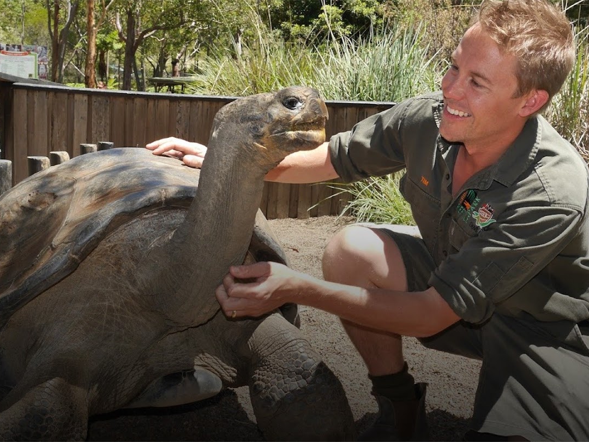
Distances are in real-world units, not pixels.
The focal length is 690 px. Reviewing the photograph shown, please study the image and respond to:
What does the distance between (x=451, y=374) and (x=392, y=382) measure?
2.32ft

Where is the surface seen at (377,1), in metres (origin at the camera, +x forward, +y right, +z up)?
(18.80, 2.25, 5.98)

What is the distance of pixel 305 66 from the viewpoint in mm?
7949

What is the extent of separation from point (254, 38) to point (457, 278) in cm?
761

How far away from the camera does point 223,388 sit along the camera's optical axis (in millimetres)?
2374

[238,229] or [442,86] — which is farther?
[442,86]

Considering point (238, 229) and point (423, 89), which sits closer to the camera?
point (238, 229)

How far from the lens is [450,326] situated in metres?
2.34

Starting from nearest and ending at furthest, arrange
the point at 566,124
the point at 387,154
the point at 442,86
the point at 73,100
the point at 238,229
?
the point at 238,229
the point at 442,86
the point at 387,154
the point at 566,124
the point at 73,100

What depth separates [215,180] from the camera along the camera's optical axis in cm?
173

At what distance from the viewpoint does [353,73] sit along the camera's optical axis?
7238 millimetres

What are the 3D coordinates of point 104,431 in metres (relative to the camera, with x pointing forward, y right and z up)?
(2.47, -0.67, -0.74)

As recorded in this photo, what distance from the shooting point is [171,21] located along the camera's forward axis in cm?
2287

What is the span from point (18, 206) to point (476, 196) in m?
1.53

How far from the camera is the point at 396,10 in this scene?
608 inches

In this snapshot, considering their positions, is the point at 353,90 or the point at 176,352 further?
the point at 353,90

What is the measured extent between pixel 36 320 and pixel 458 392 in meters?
1.69

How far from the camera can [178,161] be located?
2.72 metres

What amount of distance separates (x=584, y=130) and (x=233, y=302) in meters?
3.91

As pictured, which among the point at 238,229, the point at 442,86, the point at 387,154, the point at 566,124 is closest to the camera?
the point at 238,229

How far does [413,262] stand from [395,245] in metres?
0.09

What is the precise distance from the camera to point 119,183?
2286mm

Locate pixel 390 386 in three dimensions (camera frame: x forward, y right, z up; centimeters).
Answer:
(247, 34, -59)
